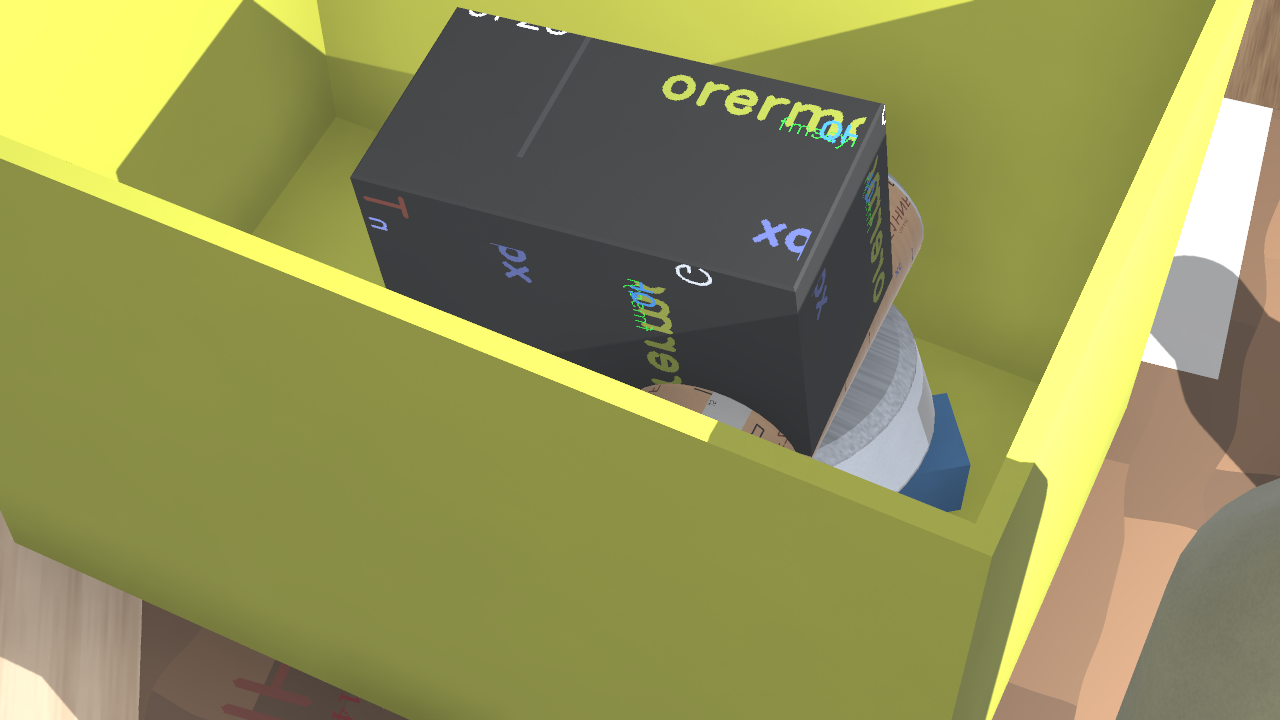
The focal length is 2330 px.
- lens-to-box at (637, 213) distance: 599 mm
- the surface at (723, 304) z distance from camera: 595 mm
- the surface at (1241, 47)-the surface at (201, 590) closer to camera: The surface at (201, 590)
- more distant: the surface at (15, 68) or the surface at (965, 539): The surface at (15, 68)
- sensor-to-surface at (430, 56) distance: 641 mm
- the surface at (1241, 47) to the box at (637, 213) dist: 1586 mm
